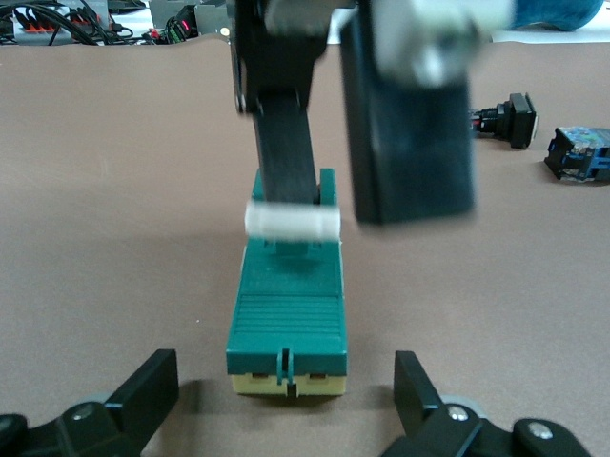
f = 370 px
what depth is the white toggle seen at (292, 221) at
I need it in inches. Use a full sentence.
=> The white toggle seen at (292, 221) sits 6.0 inches from the camera.
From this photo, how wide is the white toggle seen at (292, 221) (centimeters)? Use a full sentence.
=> From the image, the width of the white toggle seen at (292, 221) is estimated at 1.6 centimeters.
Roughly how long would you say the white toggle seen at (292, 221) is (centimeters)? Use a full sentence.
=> Along its longest axis, the white toggle seen at (292, 221) measures 4.1 centimeters.
